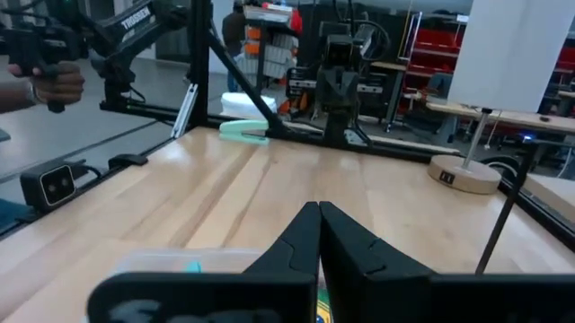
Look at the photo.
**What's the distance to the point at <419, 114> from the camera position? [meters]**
3.223 m

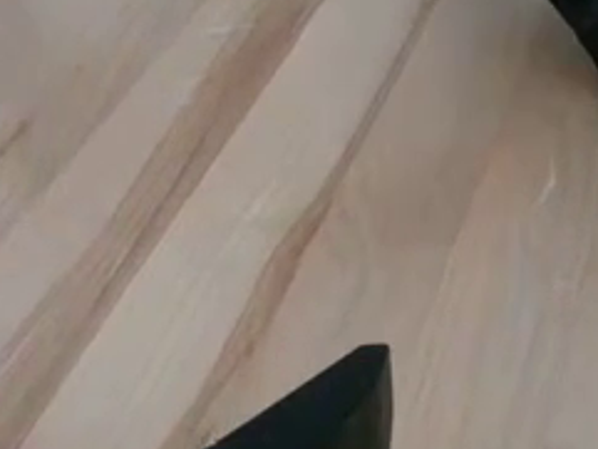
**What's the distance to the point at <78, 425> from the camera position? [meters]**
0.241 m

